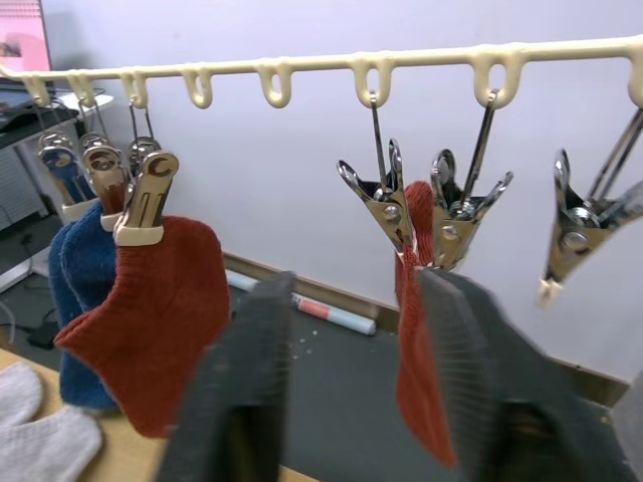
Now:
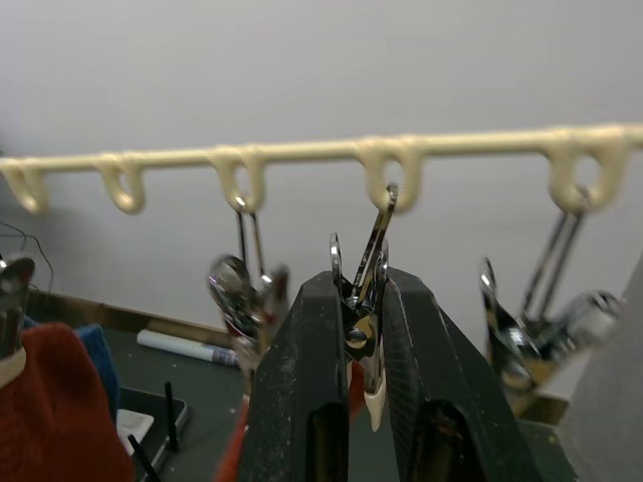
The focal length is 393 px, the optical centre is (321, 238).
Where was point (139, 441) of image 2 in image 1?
hidden
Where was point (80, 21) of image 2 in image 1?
out of view
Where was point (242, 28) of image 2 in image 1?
out of view
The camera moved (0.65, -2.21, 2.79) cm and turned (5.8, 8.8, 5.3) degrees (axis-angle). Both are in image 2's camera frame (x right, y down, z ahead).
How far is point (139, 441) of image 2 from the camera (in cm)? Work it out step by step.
In image 1: hidden, so can't triangulate
Estimated depth ~ 87.2 cm
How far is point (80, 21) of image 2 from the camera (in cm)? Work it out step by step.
In image 1: out of view, so can't triangulate
Estimated depth ~ 80.9 cm
